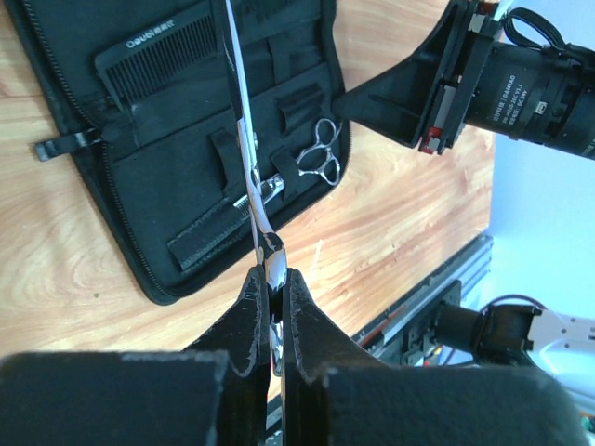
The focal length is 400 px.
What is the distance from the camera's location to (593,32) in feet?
2.127

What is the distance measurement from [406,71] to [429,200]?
289mm

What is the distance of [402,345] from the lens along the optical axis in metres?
0.551

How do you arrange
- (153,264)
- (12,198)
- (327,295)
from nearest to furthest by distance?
1. (12,198)
2. (153,264)
3. (327,295)

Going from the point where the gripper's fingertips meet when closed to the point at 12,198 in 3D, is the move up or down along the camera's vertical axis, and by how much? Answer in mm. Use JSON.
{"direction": "up", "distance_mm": 30}

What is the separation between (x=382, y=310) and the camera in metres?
0.489

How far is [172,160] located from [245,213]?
0.065 meters

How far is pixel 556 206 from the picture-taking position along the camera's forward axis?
74.5 centimetres

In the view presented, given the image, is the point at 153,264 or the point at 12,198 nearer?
the point at 12,198

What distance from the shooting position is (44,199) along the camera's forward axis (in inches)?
7.34

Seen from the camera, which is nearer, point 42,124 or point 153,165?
point 42,124

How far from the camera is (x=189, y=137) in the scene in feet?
0.772

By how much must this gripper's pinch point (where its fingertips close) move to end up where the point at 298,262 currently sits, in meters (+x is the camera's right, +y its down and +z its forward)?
(0.009, 0.015, 0.198)

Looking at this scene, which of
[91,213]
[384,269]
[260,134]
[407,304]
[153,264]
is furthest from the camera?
[407,304]

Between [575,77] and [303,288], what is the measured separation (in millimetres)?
239

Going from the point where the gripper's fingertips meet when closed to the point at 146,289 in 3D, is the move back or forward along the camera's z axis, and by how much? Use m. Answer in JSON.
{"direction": "forward", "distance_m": 0.080}

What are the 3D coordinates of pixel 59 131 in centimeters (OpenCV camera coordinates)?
(-11.3, -4.3, 18.5)

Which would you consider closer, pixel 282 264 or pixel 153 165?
pixel 282 264

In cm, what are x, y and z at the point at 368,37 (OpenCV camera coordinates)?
(6.6, -17.4, 38.1)

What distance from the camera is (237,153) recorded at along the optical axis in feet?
0.855

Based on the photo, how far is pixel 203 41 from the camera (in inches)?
8.88

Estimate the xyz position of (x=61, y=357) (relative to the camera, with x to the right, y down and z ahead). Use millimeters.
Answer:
(-20, 11, 33)

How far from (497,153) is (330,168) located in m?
0.555

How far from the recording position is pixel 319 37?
12.36 inches

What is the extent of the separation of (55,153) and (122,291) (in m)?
0.084

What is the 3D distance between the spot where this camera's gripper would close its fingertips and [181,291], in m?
0.116

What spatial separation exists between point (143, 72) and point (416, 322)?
1.597ft
